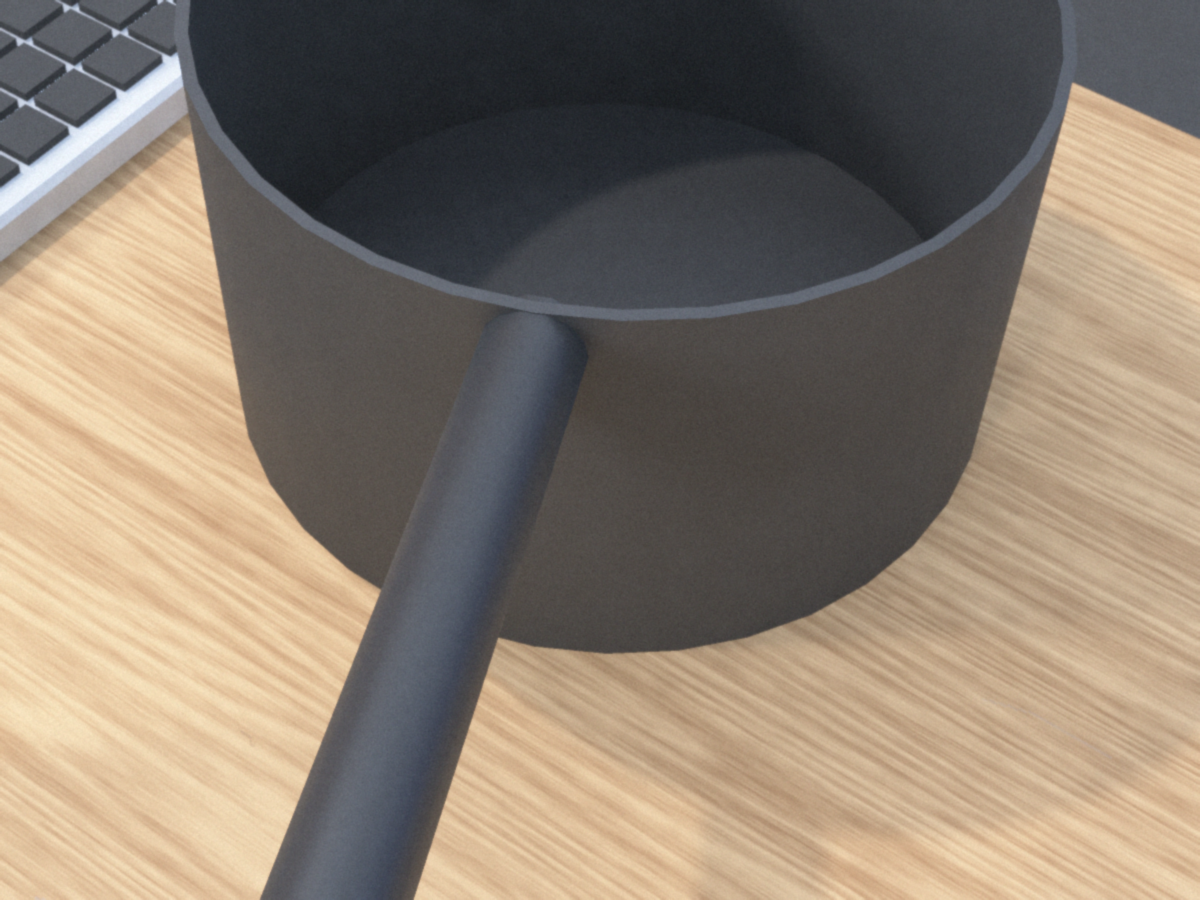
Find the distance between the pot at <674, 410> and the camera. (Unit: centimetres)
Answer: The camera is 45.7 cm from the pot at <674, 410>.
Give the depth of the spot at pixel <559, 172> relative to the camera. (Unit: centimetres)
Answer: The spot at pixel <559, 172> sits about 62.6 cm away.
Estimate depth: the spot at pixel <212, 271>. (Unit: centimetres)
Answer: Roughly 60.3 cm.
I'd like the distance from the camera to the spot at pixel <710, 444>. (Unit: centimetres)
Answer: Around 46.7 cm.
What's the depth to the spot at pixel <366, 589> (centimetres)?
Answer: Approximately 53.4 cm.
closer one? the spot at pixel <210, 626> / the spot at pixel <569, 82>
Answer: The spot at pixel <210, 626> is closest.
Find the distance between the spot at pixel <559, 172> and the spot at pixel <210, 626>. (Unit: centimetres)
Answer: Close to 17.4 cm.
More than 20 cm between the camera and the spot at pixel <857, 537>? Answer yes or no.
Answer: Yes.
